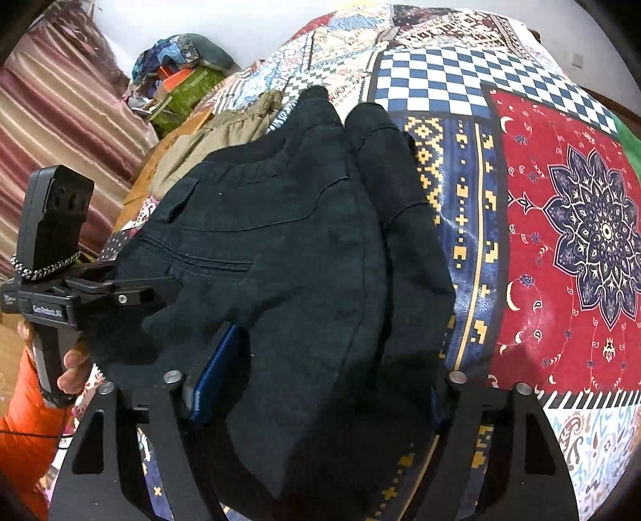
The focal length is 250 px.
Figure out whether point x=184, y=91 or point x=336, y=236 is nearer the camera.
point x=336, y=236
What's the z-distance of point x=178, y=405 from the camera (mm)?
62
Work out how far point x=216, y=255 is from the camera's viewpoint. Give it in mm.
144
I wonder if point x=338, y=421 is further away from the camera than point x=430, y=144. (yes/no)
no
